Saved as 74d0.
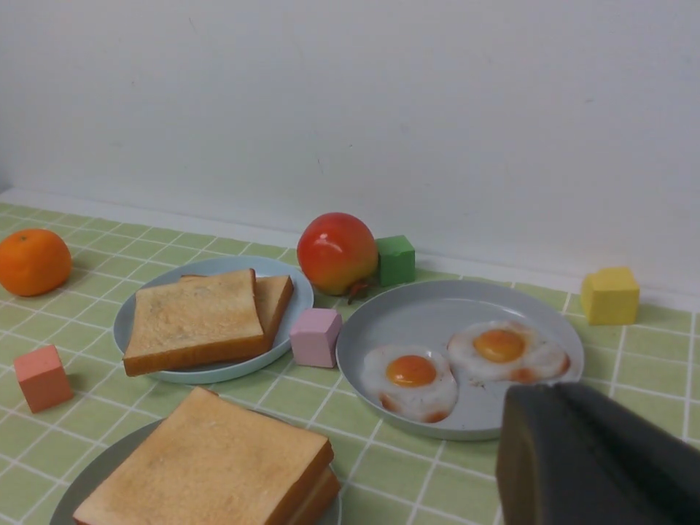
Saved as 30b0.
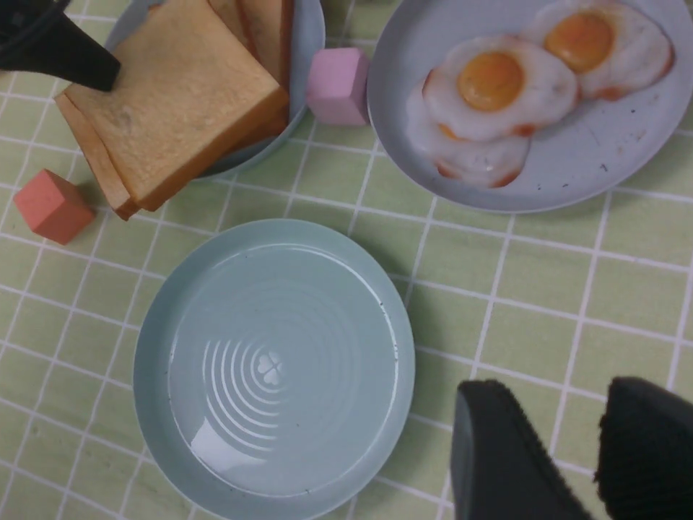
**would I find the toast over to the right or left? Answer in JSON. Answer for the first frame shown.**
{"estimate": "left"}

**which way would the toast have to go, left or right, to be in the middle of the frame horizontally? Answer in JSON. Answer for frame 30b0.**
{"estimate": "right"}

